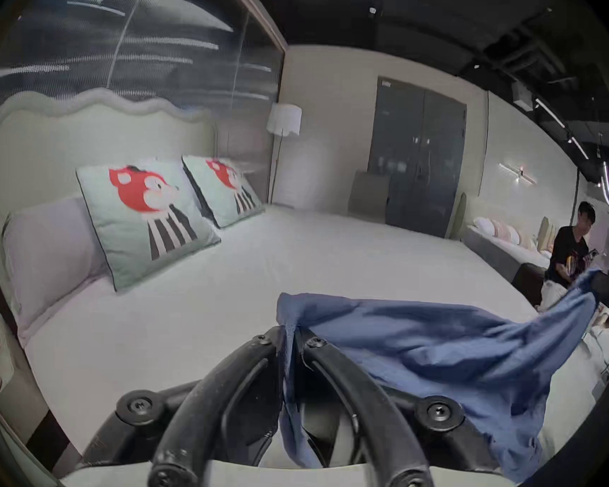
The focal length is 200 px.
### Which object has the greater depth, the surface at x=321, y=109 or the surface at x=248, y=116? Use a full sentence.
Seen from the camera, of the surface at x=321, y=109 and the surface at x=248, y=116 the further one is the surface at x=321, y=109.

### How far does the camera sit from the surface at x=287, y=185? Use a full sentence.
Along the camera's viewing axis, the surface at x=287, y=185 is 9.2 feet out.

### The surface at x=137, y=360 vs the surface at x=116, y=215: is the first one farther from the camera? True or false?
False.

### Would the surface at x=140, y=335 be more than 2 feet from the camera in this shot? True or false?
False.

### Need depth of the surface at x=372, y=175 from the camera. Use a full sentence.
From where the picture was taken, the surface at x=372, y=175 is about 6.2 feet away.

